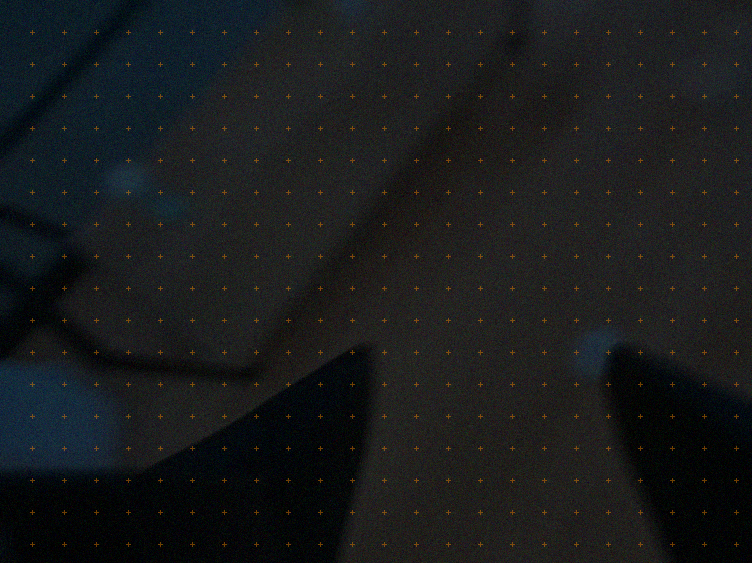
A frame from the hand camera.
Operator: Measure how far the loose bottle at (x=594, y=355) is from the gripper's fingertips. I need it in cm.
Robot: 26.9
